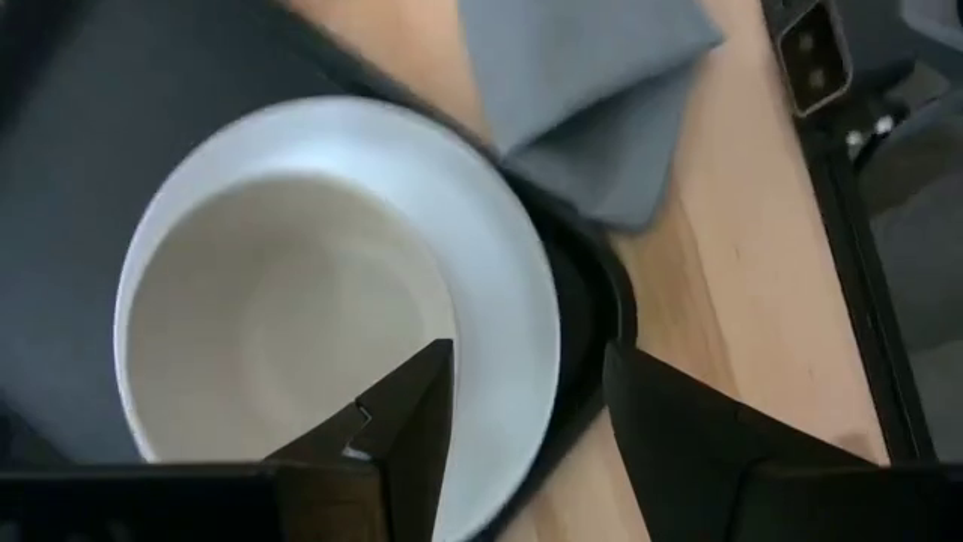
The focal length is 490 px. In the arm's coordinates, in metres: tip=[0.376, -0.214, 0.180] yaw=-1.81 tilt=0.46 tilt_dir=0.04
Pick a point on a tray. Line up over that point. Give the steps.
Tray: pixel (131, 74)
Going straight down, the gripper lands at: (545, 337)
Offset right in the picture: about -0.291 m
Offset up in the picture: about 0.185 m
Picture right, in the arm's axes = (cos(yaw), sin(yaw)) = (cos(-1.81), sin(-1.81)) = (-0.237, -0.972)
Picture up, in the arm's axes = (-sin(yaw), cos(yaw)) = (0.972, -0.237)
Move = offset right * picture right + offset up * picture up = -0.291 * (-0.237, -0.972) + 0.185 * (0.972, -0.237) = (0.249, 0.239) m
New position = tip + move = (0.376, -0.214) + (0.249, 0.239) = (0.625, 0.025) m
Length of the move = sqrt(0.249^2 + 0.239^2) = 0.345 m
Lined up already (within 0.02 m)? 0.345 >= 0.02, so no
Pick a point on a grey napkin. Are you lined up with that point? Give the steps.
Grey napkin: pixel (583, 62)
Going straight down, the gripper lands at: (545, 337)
Offset right in the picture: about 0.024 m
Offset up in the picture: about 0.156 m
Picture right, in the arm's axes = (cos(yaw), sin(yaw)) = (cos(-1.81), sin(-1.81)) = (-0.237, -0.972)
Picture up, in the arm's axes = (-sin(yaw), cos(yaw)) = (0.972, -0.237)
Move = offset right * picture right + offset up * picture up = 0.024 * (-0.237, -0.972) + 0.156 * (0.972, -0.237) = (0.146, -0.060) m
New position = tip + move = (0.376, -0.214) + (0.146, -0.060) = (0.522, -0.274) m
Length of the move = sqrt(0.146^2 + (-0.060)^2) = 0.158 m
Lined up (within 0.02 m)? 0.158 >= 0.02, so no
